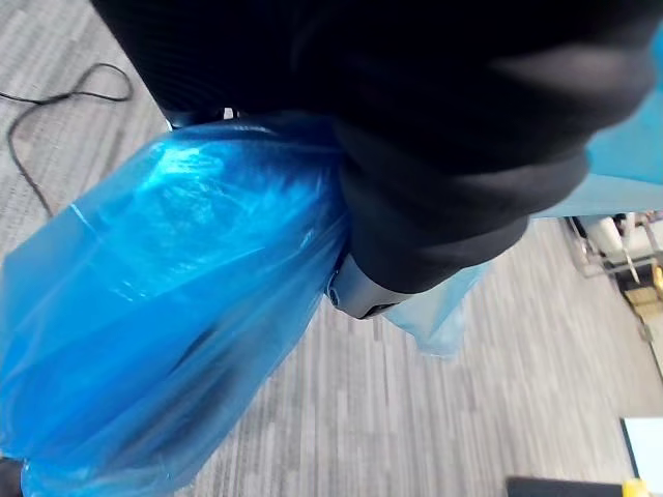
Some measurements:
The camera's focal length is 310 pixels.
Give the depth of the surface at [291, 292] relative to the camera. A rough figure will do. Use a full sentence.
The image puts the surface at [291, 292] at a depth of 87 mm.

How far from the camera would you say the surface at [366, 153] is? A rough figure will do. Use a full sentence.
The distance between the camera and the surface at [366, 153] comes out to 65 mm.

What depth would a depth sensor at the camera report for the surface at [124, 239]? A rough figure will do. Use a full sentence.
Seen from the camera, the surface at [124, 239] lies at a depth of 79 mm.

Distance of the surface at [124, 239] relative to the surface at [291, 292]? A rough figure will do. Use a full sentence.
The surface at [291, 292] and the surface at [124, 239] sit about 44 mm from each other.

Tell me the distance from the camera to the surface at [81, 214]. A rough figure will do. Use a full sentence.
The distance between the lens and the surface at [81, 214] is 83 mm.

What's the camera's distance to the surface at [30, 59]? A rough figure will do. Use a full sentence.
The depth of the surface at [30, 59] is 620 mm.

